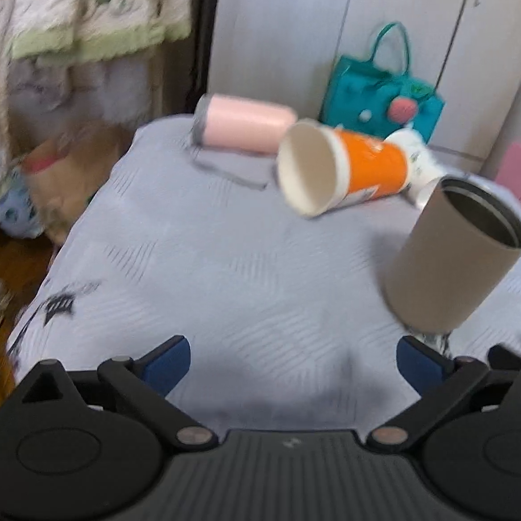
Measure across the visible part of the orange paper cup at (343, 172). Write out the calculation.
True span ~ 7.5 cm
Edges: (330, 127), (352, 204)
Apparent span = sqrt((352 - 330)**2 + (204 - 127)**2) = 80 px
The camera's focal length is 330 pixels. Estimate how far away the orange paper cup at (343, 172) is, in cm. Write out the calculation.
Distance = focal length * true span / apparent span = 330 * 7.5 / 80 = 30.9 cm
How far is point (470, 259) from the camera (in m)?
0.184
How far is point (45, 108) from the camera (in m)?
0.879
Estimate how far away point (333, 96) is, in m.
0.761
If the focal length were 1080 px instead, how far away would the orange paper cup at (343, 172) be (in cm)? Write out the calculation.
Distance = focal length * true span / apparent span = 1080 * 7.5 / 80 = 101.2 cm
